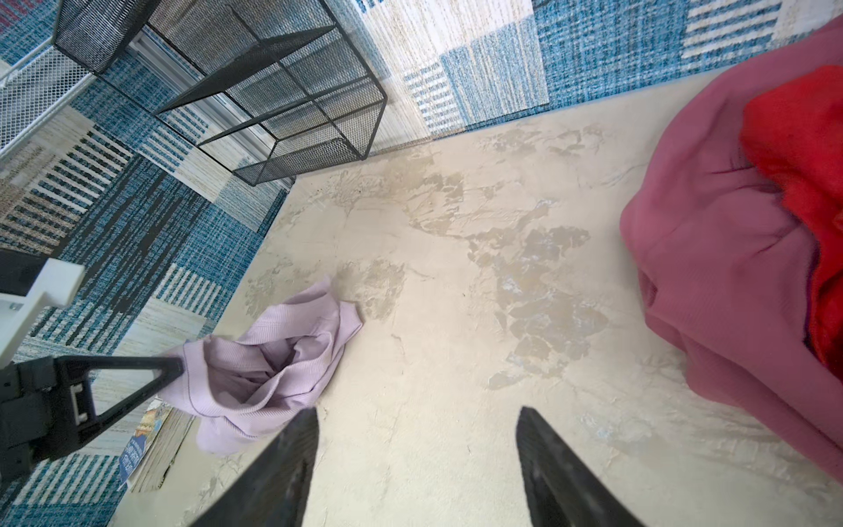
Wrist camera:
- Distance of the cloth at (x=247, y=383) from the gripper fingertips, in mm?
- About 327 mm from the cloth at (x=247, y=383).
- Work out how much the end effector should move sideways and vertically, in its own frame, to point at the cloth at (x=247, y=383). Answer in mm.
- It's 193 mm left and 186 mm down.
